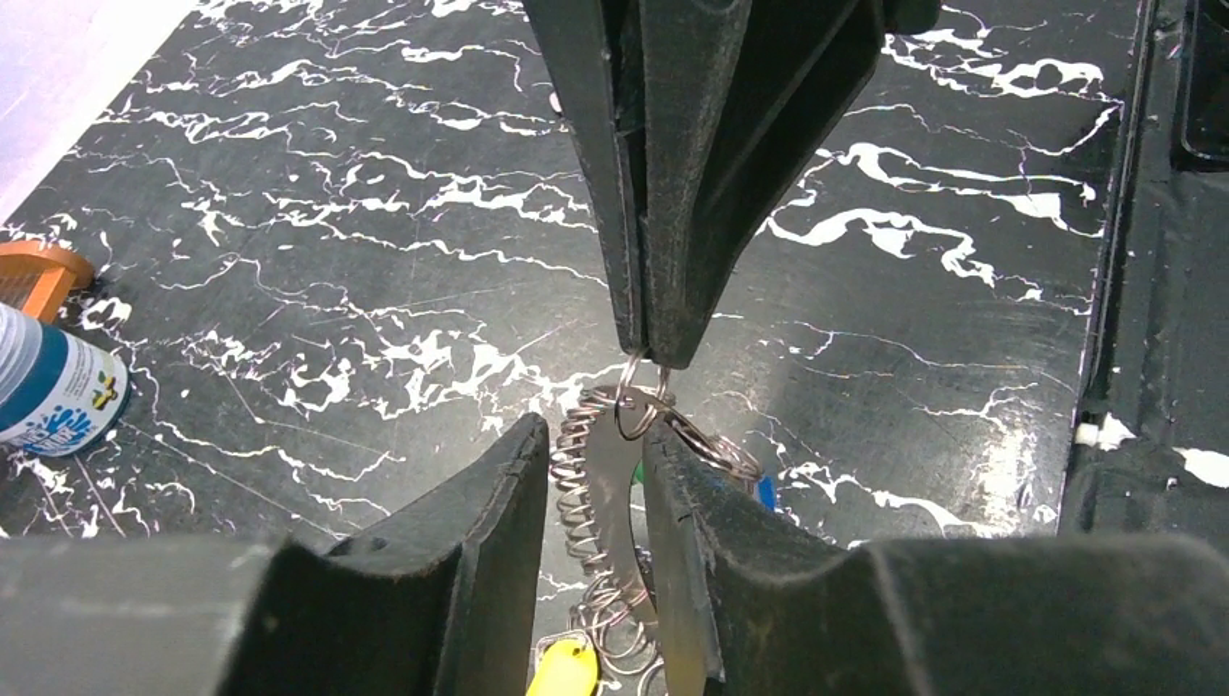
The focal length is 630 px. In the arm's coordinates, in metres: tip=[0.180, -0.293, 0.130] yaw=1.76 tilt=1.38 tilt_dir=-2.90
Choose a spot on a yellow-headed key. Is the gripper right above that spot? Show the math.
Yellow-headed key: at (565, 656)
Going straight down, the gripper lands at: (593, 428)
Offset right in the image ≈ -0.040 m
Offset up in the image ≈ -0.044 m
Image right, in the arm's axes = (cos(yaw), sin(yaw)) = (cos(1.76), sin(1.76)) = (-0.188, 0.982)
Image up, in the arm's axes = (-sin(yaw), cos(yaw)) = (-0.982, -0.188)
Move = offset right × image right + offset up × image up = -0.040 × (-0.188, 0.982) + (-0.044) × (-0.982, -0.188) = (0.051, -0.031) m
Goal = tip + move = (0.180, -0.293) + (0.051, -0.031) = (0.231, -0.324) m
Distance to move = √(0.051² + (-0.031)²) = 0.060 m
Lined up (within 0.02 m)? 0.060 ≥ 0.02, so no
